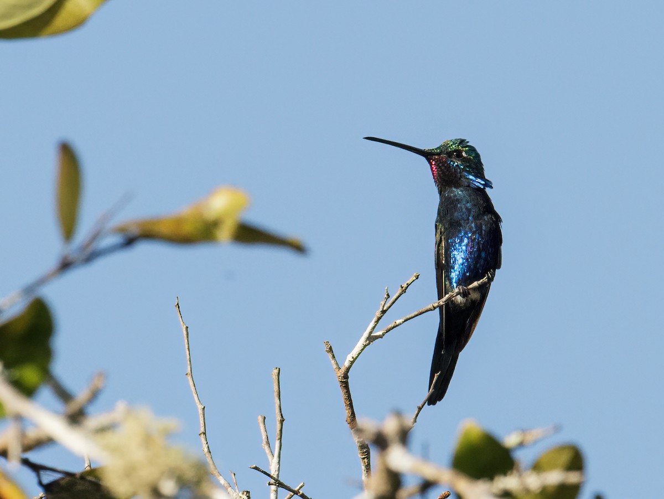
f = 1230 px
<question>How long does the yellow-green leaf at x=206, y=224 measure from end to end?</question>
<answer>54 mm</answer>
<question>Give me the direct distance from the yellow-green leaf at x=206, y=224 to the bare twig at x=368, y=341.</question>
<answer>182 mm</answer>
